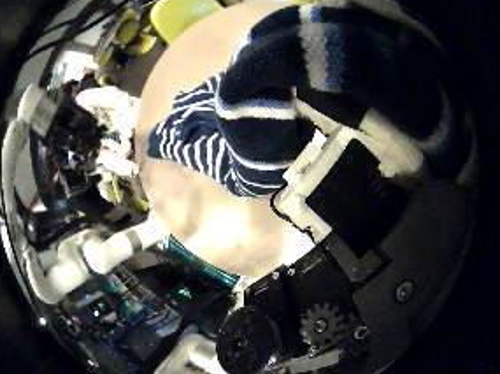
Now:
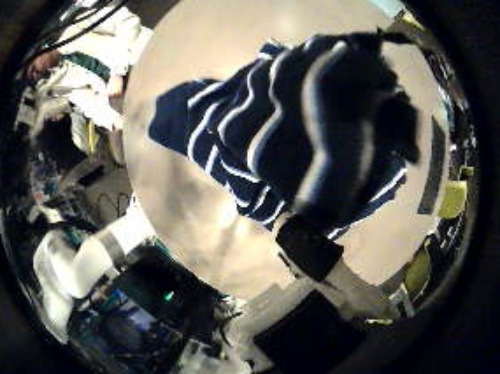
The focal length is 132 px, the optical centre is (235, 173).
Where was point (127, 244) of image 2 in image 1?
[144, 237]
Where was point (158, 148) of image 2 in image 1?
[155, 163]
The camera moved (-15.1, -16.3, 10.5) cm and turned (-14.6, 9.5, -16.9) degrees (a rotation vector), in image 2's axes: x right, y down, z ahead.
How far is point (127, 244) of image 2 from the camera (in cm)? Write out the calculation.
In image 1: (144, 237)
Lens distortion: too large to triangulate
Estimated depth ≈ 25.3 cm
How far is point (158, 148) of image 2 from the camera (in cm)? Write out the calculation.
In image 1: (155, 163)
Lens distortion: too large to triangulate
Estimated depth ≈ 21.3 cm
